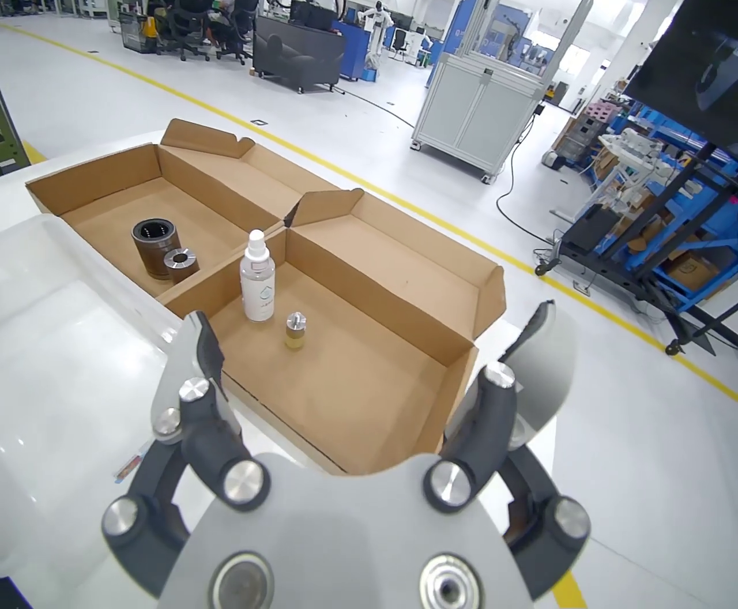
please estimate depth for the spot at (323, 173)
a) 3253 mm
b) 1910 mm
b)
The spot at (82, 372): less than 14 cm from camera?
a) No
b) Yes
a)
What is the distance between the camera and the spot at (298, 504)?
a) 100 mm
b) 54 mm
b)
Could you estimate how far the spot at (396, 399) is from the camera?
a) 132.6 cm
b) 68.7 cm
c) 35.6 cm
c)
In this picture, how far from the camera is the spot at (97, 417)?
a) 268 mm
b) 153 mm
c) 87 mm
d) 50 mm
a)
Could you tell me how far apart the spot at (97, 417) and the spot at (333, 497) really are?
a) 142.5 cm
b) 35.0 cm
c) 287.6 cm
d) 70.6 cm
b)
